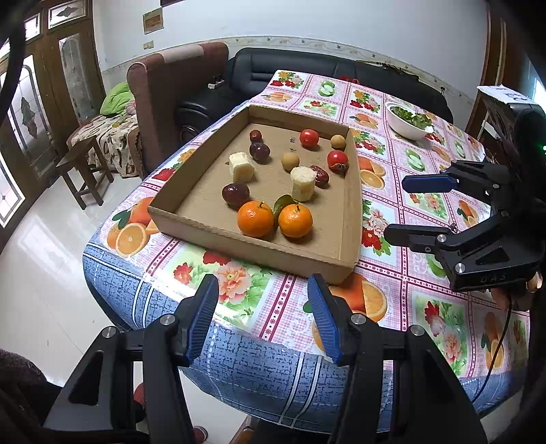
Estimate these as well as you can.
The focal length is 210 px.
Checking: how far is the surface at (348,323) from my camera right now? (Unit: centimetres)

About 7.4 cm.

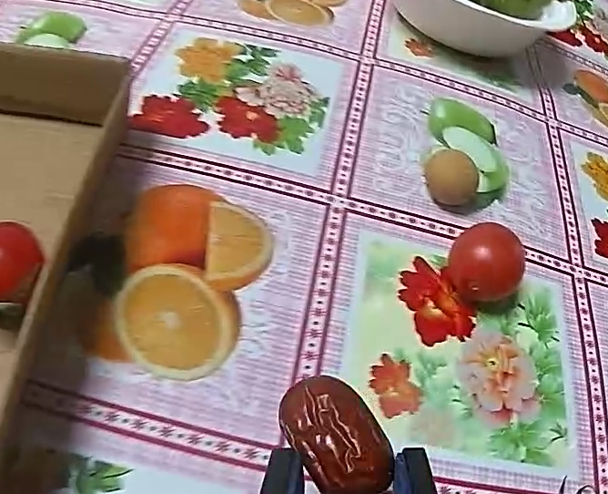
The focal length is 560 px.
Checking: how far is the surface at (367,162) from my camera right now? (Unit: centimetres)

About 27.2 cm.

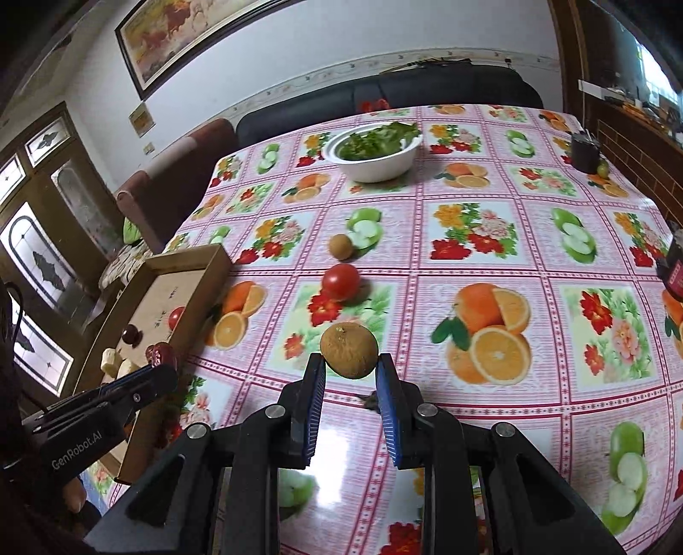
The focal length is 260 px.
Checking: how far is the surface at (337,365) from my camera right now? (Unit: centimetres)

About 11.2 cm.

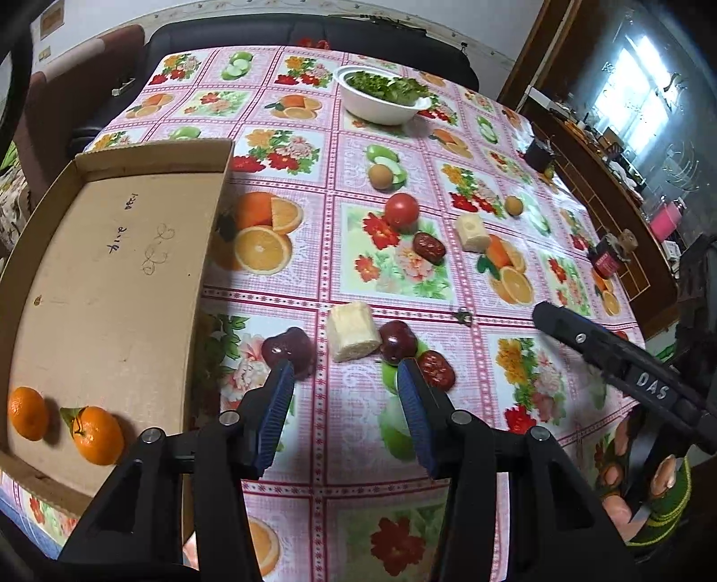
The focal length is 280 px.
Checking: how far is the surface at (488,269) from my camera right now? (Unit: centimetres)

About 24.7 cm.

